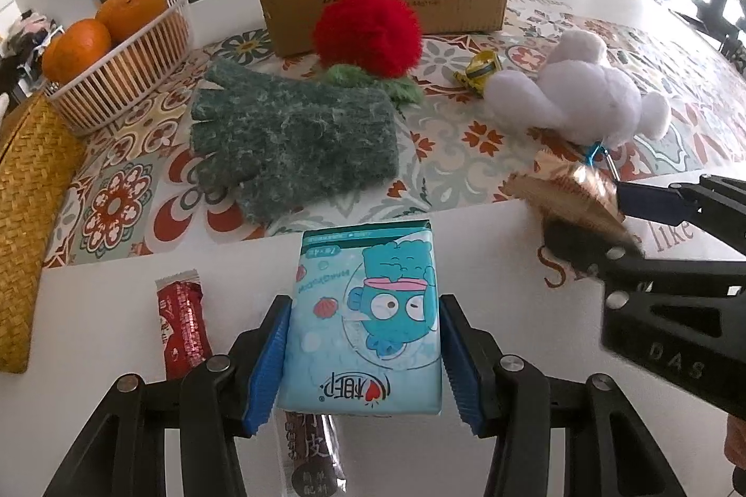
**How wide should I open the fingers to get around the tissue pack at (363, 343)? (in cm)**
4.8

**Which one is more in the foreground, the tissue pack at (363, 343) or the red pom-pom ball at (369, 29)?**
tissue pack

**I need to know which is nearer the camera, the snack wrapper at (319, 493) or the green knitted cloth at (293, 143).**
snack wrapper

